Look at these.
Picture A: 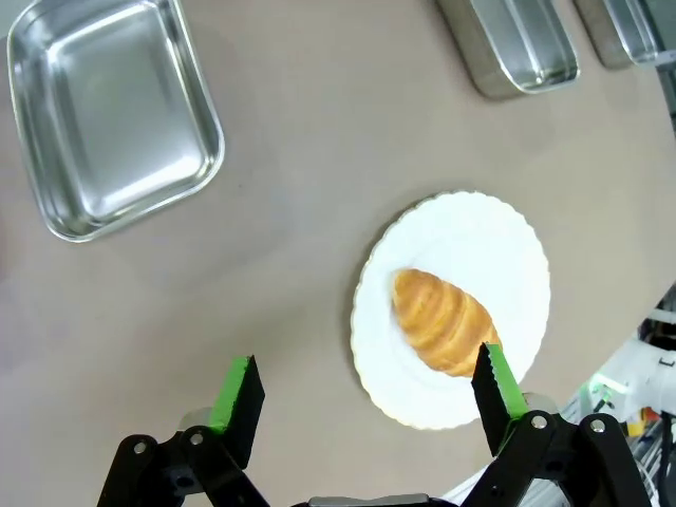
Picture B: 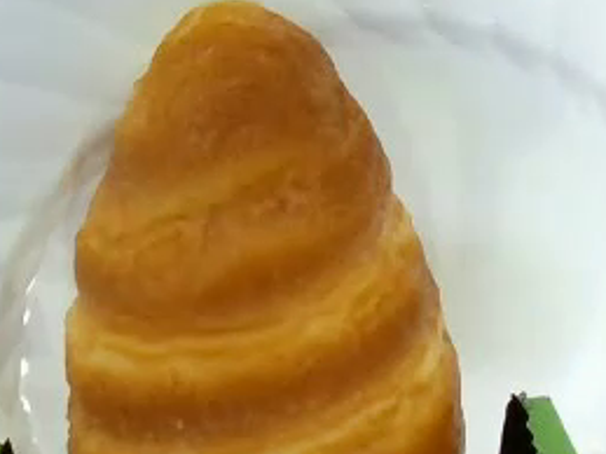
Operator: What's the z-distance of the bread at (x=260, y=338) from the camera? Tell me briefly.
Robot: Somewhere near 11.9 centimeters.
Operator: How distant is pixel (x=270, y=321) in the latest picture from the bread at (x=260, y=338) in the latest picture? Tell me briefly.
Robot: Best guess: 0.3 centimeters.
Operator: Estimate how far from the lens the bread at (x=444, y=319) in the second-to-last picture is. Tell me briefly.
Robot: It's roughly 29.8 centimeters from the lens.
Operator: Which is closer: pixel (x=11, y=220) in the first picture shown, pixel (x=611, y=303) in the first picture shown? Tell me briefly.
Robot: Pixel (x=11, y=220) in the first picture shown is closest.
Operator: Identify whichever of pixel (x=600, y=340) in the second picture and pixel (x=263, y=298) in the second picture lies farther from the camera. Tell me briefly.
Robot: My answer is pixel (x=600, y=340) in the second picture.
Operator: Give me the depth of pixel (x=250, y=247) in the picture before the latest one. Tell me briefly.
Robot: I'd say 28.0 centimeters.
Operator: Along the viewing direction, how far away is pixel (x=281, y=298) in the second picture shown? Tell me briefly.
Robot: 11.8 centimeters or so.
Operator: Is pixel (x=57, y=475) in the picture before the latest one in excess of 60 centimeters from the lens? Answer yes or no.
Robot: no
